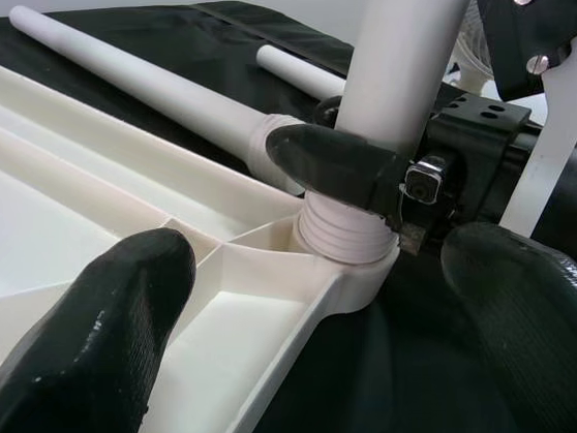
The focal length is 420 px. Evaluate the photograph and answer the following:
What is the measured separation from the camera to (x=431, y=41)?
13.9 centimetres

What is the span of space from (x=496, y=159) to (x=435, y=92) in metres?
0.036

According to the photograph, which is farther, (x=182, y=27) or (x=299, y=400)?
(x=182, y=27)

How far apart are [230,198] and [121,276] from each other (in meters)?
0.162

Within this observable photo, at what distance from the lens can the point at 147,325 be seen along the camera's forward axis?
0.073 m

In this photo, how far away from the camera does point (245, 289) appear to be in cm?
19.6

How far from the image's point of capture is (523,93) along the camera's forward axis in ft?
0.408

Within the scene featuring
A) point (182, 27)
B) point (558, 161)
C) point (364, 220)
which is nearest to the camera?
point (558, 161)

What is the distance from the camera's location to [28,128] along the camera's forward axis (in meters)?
0.277

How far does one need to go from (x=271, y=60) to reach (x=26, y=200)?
0.271 meters

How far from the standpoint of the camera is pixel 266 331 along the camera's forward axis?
0.184 metres

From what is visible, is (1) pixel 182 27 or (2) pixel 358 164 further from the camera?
(1) pixel 182 27

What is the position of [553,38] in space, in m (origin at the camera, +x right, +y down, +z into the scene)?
(0.069, -0.047, 0.110)

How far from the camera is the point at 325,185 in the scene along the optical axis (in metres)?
0.158

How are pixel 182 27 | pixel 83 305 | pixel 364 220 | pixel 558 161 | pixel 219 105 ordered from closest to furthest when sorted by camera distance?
pixel 83 305, pixel 558 161, pixel 364 220, pixel 219 105, pixel 182 27

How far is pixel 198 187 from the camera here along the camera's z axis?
0.237 m

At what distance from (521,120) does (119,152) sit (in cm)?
21.3

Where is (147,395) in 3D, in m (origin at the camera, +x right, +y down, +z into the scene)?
(-0.025, 0.032, 0.076)

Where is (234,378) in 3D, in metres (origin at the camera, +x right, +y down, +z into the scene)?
(-0.021, 0.063, 0.165)

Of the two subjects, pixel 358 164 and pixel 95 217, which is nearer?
pixel 358 164

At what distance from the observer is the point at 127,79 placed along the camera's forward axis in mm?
318

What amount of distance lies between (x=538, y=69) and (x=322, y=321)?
14.5 cm

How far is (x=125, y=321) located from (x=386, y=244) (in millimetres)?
145
